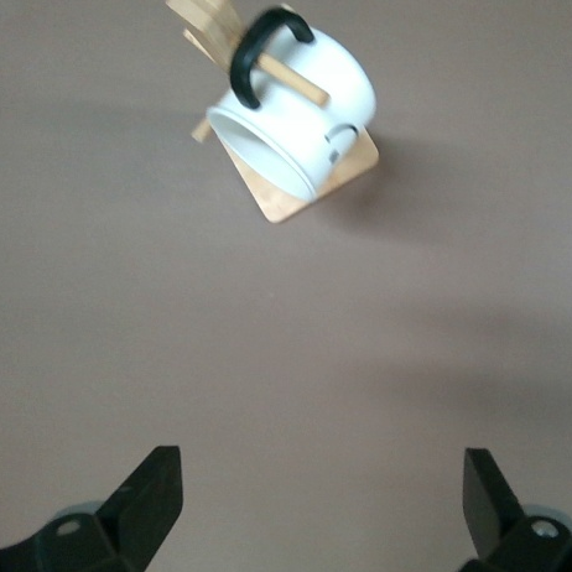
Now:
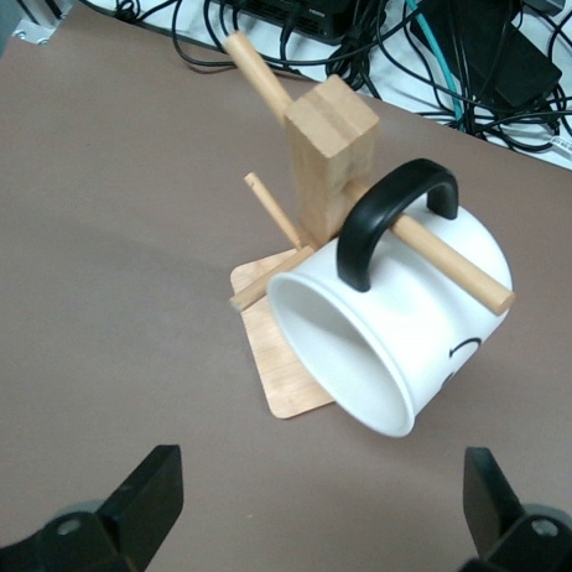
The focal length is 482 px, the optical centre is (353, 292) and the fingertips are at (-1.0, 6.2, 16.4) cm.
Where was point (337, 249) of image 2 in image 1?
[231, 86]
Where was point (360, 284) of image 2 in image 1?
[252, 105]
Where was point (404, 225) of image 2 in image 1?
[262, 60]
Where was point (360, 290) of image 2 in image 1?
[254, 109]
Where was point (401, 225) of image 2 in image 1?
[261, 60]
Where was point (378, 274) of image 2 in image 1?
[265, 95]
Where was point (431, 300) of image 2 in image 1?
[303, 105]
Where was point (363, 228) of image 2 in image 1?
[239, 67]
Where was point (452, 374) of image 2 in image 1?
[339, 153]
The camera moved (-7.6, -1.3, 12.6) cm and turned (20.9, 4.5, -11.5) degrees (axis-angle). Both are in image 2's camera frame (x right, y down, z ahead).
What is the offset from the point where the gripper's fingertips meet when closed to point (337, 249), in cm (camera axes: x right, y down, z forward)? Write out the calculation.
In image 1: (231, 86)
Lens distortion: small
With the camera's turn undone = (231, 86) rotated by (-20.9, -4.5, 11.5) degrees = (226, 248)
Disparity in x = 226 − 337 = -111 px
Pixels from centre = 226 − 353 = -127 px
Depth = (focal length × move right − pixels from centre × move ahead) ÷ disparity = (482 × (-7.6) − (-127) × 12.6) ÷ (-111) = (-3663.2 − (-1600.2)) ÷ (-111) = -2063 ÷ (-111) = 18.6 cm
Right of the camera = (x − centre x) × depth ÷ focal length = (337 − 353) × 18.6 ÷ 482 = -0.6 cm
Down from the camera = (y − centre y) × depth ÷ focal length = (249 − 292) × 18.6 ÷ 482 = -1.7 cm
Offset = (right, down, depth) − fingertips = (-0.6, -1.7, 18.6) − (-1.0, 6.2, 16.4) = (0.4, -7.9, 2.2) cm
Between the fingers? no
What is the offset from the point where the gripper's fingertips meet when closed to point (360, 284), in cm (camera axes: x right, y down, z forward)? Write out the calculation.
In image 1: (252, 105)
Lens distortion: small
With the camera's turn undone = (252, 105) rotated by (-20.9, -4.5, 11.5) degrees = (241, 268)
Disparity in x = 241 − 360 = -119 px
Pixels from centre = 241 − 353 = -112 px
Depth = (focal length × move right − pixels from centre × move ahead) ÷ disparity = (482 × (-7.6) − (-112) × 12.6) ÷ (-119) = (-3663.2 − (-1411.2)) ÷ (-119) = -2252 ÷ (-119) = 18.9 cm
Right of the camera = (x − centre x) × depth ÷ focal length = (360 − 353) × 18.9 ÷ 482 = 0.3 cm
Down from the camera = (y − centre y) × depth ÷ focal length = (284 − 292) × 18.9 ÷ 482 = -0.3 cm
Offset = (right, down, depth) − fingertips = (0.3, -0.3, 18.9) − (-1.0, 6.2, 16.4) = (1.3, -6.5, 2.5) cm
Between the fingers? no
